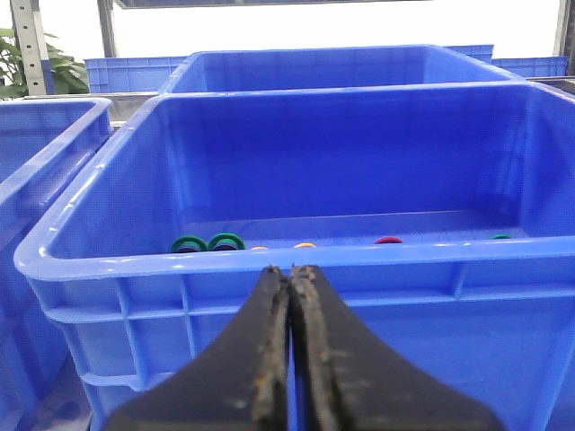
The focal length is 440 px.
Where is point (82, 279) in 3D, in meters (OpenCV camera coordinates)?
(-0.092, 0.037, 0.199)

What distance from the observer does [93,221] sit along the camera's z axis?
0.906 ft

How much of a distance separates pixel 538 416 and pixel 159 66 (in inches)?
53.76

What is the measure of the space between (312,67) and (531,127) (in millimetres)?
373

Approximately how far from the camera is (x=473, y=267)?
0.698ft

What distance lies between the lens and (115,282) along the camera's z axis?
0.204 metres

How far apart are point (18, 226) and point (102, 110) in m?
0.183

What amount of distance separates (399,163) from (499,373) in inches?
11.98

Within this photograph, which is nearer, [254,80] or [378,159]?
[378,159]

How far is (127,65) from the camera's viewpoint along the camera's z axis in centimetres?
138.3

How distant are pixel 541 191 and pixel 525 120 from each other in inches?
3.19

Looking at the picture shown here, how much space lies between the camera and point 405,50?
0.744 meters

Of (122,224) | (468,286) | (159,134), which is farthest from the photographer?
(159,134)

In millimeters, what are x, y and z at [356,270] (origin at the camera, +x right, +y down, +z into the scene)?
(32, 35, 211)

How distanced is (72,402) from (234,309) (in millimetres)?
174

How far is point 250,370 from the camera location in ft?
0.217

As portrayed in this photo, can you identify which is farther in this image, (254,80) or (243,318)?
(254,80)

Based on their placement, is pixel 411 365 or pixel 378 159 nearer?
pixel 411 365

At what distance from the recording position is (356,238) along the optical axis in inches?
20.02

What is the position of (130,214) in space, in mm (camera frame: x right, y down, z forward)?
(-123, 13, 347)

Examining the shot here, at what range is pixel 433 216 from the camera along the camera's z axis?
54.7 cm

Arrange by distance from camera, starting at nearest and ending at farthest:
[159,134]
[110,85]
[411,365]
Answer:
[411,365] < [159,134] < [110,85]

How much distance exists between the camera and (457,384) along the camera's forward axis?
254mm
